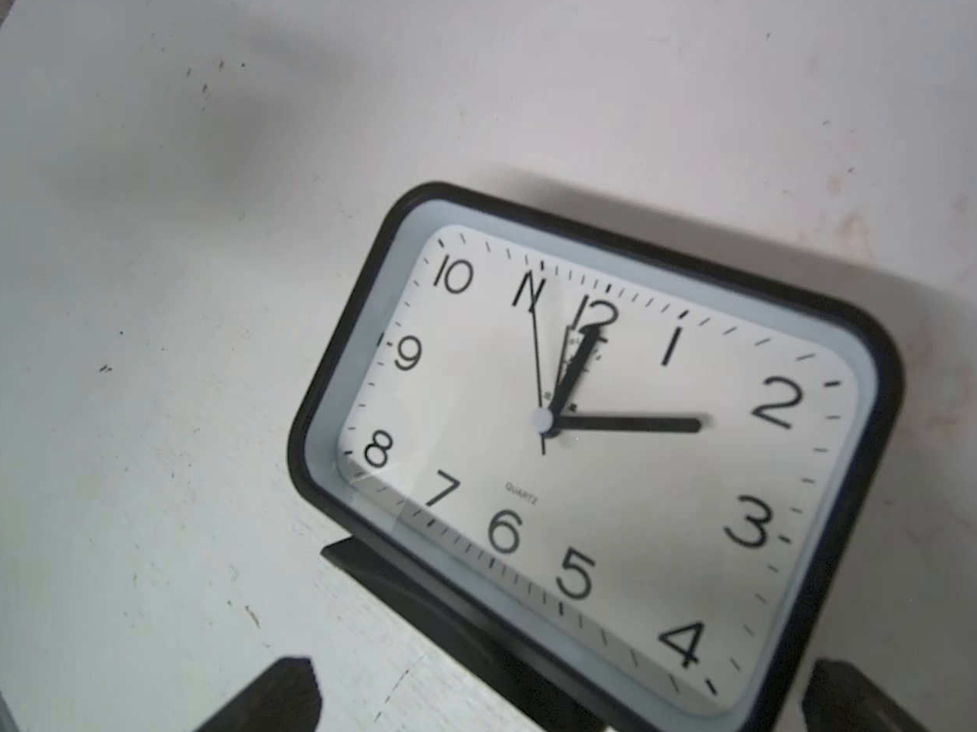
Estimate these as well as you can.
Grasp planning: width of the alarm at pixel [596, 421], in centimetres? Around 9.9 cm.
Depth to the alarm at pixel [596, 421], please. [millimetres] Around 132 mm.
